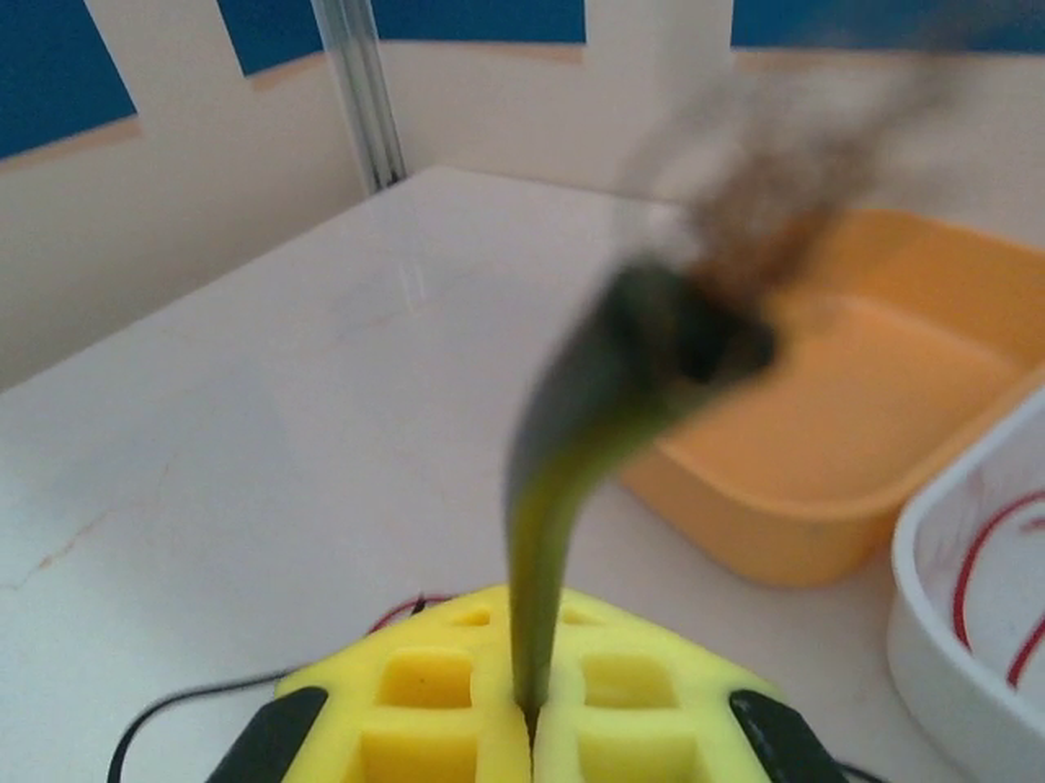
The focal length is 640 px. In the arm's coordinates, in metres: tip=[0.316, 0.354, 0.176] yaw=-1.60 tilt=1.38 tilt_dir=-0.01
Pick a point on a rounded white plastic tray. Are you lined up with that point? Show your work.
Rounded white plastic tray: at (967, 623)
Spot straight below the gripper: below the picture
Gap right in the picture ≈ 0.153 m
Gap up in the picture ≈ 0.086 m
Picture right, in the arm's axes = (cos(yaw), sin(yaw)) = (cos(-1.60), sin(-1.60)) = (-0.029, -1.000)
Picture up, in the arm's axes = (-sin(yaw), cos(yaw)) = (1.000, -0.029)
Move = gap right · picture right + gap up · picture up = 0.153 · (-0.029, -1.000) + 0.086 · (1.000, -0.029) = (0.082, -0.155) m
Target = tip + move = (0.316, 0.354) + (0.082, -0.155) = (0.398, 0.199) m
Distance to move = √(0.082² + (-0.155)²) = 0.175 m
Lined up (within 0.02 m)? 0.175 ≥ 0.02, so no
